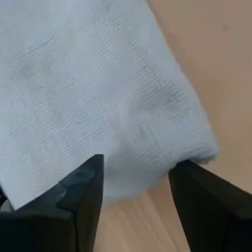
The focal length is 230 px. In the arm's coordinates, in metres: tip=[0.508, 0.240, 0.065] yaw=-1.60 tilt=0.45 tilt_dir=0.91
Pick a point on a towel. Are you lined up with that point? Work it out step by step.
Towel: at (188, 151)
Where the gripper would land: (163, 141)
Error right in the image: about 0.022 m
Error up in the image: about 0.005 m (as if seen from straight overhead; perspective puts the point's pixel below the landing spot)
Image right, in the arm's axes = (cos(yaw), sin(yaw)) = (cos(-1.60), sin(-1.60)) = (-0.029, -1.000)
Image up, in the arm's axes = (-sin(yaw), cos(yaw)) = (1.000, -0.029)
Move = error right * image right + error up * image up = 0.022 * (-0.029, -1.000) + 0.005 * (1.000, -0.029) = (0.004, -0.022) m
Target = tip + move = (0.508, 0.240) + (0.004, -0.022) = (0.512, 0.218) m
Length of the move = sqrt(0.004^2 + (-0.022)^2) = 0.022 m
Lined up (within 0.02 m)? 0.022 >= 0.02, so no
